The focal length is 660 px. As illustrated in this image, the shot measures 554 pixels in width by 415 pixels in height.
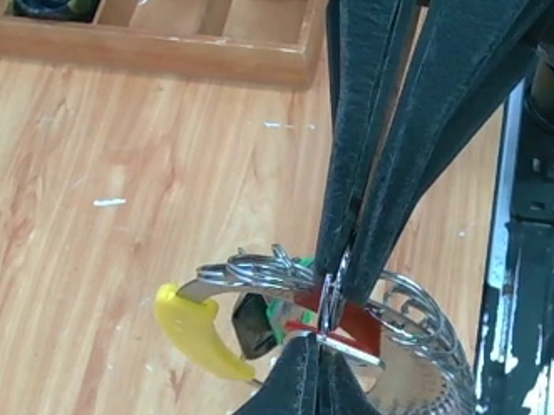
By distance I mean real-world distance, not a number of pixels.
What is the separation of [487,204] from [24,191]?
36.9cm

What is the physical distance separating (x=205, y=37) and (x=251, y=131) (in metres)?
0.08

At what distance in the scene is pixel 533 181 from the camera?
473 millimetres

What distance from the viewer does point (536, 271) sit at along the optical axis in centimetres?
45.2

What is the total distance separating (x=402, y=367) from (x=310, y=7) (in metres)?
0.42

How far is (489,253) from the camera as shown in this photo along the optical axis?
18.31 inches

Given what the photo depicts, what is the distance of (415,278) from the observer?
1.523 feet

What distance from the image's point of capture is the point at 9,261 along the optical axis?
1.723 feet

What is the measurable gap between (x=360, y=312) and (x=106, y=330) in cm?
38.2

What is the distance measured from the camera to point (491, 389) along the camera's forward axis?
424 millimetres

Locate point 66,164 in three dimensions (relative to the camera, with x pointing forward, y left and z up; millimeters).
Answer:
(555, 172, 34)

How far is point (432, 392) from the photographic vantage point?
167 millimetres

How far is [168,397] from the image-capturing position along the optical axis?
0.46 m

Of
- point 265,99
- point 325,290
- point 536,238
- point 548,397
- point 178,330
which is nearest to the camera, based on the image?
point 325,290

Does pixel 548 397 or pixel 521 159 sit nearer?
pixel 548 397

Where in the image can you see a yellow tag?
[201,333]

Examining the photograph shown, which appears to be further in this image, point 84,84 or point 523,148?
point 84,84

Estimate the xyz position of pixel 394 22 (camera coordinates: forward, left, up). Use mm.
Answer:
(114, -20, 31)

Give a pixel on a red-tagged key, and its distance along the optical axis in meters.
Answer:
[348,318], 0.140 meters
